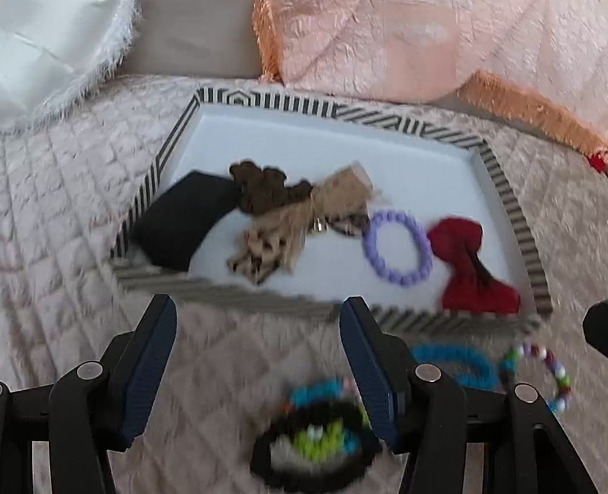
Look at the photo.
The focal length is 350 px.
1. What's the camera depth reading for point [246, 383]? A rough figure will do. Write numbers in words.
eight inches
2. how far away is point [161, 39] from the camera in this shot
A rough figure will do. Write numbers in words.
seventeen inches
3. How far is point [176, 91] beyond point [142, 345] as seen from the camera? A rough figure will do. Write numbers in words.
thirteen inches
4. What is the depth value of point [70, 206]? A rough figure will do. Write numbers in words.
ten inches
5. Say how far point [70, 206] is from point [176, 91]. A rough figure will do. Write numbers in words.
nine inches
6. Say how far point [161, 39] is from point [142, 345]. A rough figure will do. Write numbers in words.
twenty inches
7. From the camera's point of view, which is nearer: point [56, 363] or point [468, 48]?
point [56, 363]
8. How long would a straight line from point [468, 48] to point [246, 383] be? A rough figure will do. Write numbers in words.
eighteen inches
